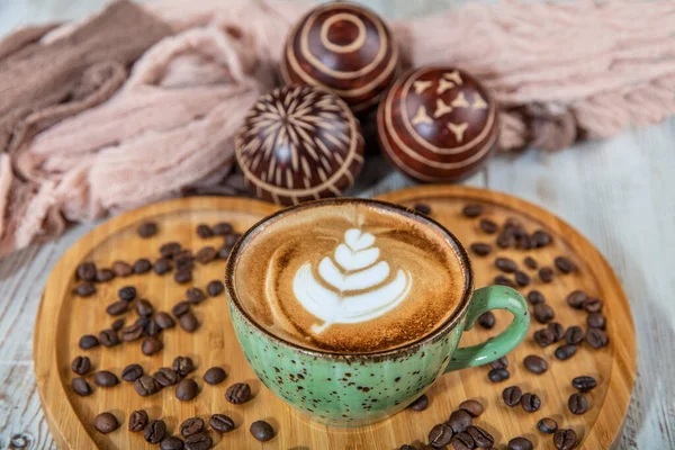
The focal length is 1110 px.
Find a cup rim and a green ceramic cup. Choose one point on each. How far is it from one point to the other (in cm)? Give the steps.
Cup rim: at (353, 354), depth: about 43.6 cm
Green ceramic cup: at (376, 370), depth: about 44.0 cm
Difference in the image plane: about 1.1 cm
Depth difference = 44.0 - 43.6 = 0.4 cm
Total distance = sqrt(difference in the image plane^2 + depth difference^2) = sqrt(1.1^2 + 0.4^2) = 1.2 cm
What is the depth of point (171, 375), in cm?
51.7
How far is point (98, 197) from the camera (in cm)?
63.7
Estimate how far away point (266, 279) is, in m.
0.478
